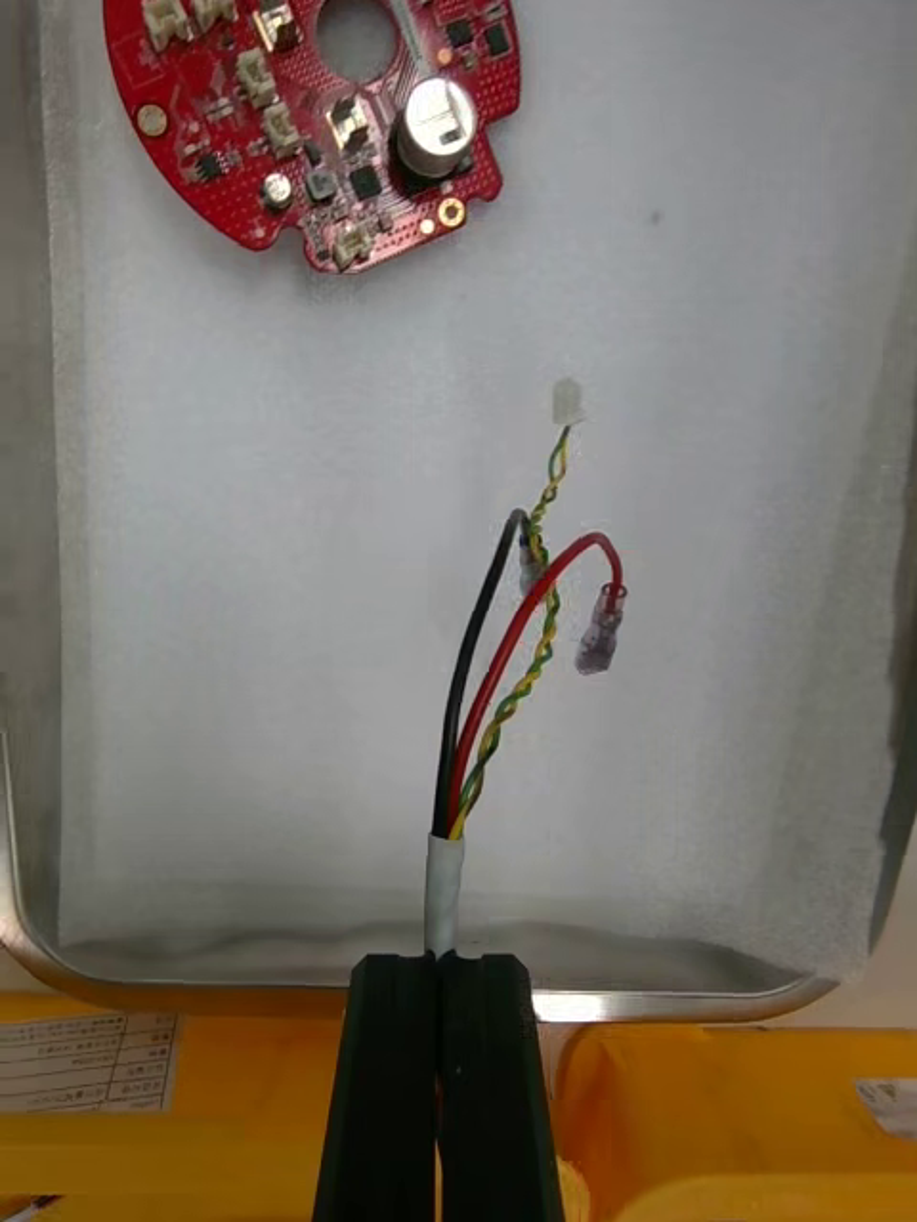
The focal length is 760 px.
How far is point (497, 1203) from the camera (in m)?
0.071
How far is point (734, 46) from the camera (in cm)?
17.8
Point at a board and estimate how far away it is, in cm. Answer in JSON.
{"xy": [316, 115], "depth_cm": 16.9}
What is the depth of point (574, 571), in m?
0.214
